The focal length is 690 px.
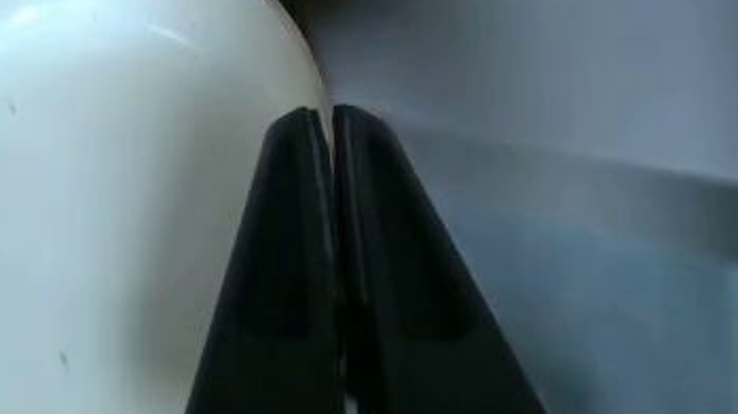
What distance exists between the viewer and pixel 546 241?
82.0 centimetres

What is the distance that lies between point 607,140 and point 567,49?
0.078 meters

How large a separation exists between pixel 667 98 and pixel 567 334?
0.427 m

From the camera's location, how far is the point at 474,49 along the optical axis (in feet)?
1.872

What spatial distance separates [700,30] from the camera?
0.521 metres

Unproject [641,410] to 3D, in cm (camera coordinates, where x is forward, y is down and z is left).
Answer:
(84.7, 22.5, -30.0)

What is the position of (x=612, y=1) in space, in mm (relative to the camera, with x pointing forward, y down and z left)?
(545, -158, -183)

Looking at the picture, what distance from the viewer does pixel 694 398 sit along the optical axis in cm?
83.1

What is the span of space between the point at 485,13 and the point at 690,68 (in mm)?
154

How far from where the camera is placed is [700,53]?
1.699ft

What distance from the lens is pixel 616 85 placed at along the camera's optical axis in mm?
531

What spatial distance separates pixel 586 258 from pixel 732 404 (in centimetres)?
21.1

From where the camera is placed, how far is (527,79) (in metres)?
0.552

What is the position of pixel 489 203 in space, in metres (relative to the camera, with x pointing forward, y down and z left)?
(0.828, -0.005, -0.135)

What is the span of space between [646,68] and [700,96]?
0.040m

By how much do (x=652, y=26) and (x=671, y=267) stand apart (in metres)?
0.348

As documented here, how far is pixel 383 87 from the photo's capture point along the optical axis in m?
0.588

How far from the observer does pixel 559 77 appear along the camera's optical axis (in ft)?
1.789
